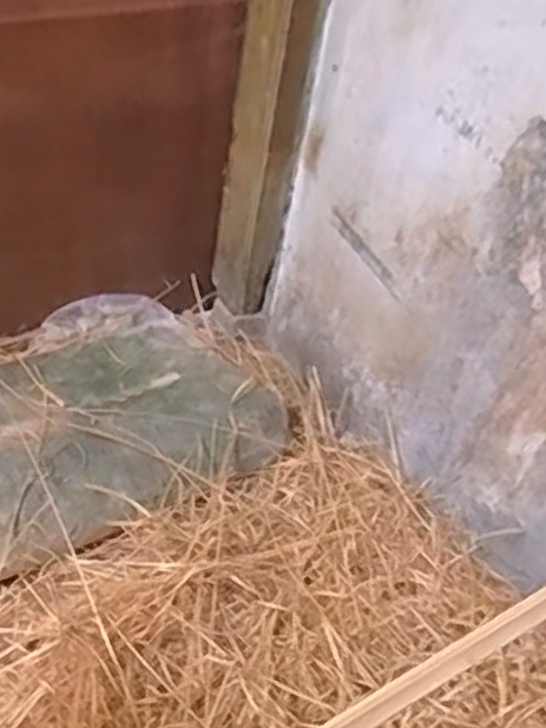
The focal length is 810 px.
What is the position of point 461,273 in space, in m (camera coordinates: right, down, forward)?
(0.209, -0.095, 0.987)

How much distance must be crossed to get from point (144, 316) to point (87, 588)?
586 millimetres

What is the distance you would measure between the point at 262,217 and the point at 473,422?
20.50 inches

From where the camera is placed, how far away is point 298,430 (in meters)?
1.21

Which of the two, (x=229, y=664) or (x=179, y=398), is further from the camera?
(x=179, y=398)

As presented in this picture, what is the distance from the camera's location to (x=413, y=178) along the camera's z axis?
41.01 inches

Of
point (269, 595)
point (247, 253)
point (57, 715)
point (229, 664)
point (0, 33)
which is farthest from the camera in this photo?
point (247, 253)

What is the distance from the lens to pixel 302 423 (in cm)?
122.7

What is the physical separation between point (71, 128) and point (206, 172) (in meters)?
0.23

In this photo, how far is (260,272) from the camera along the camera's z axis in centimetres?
139.1

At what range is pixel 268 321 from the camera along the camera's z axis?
4.661 feet

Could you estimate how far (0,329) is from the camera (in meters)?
1.33

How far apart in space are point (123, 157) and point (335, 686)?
0.83m

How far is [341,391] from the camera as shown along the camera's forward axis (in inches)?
49.56

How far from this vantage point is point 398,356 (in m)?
1.13

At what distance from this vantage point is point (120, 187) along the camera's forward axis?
1.30m

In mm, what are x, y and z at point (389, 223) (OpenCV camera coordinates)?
(142, -170, 1098)

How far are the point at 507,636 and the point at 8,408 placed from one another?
866mm

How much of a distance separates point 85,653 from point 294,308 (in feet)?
2.34

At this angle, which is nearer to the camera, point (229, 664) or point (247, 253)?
point (229, 664)

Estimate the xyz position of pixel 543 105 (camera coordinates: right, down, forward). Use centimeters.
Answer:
(24.8, -23.5, 85.7)

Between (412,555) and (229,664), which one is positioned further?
(412,555)

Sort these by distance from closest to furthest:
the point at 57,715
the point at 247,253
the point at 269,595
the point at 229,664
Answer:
1. the point at 57,715
2. the point at 229,664
3. the point at 269,595
4. the point at 247,253
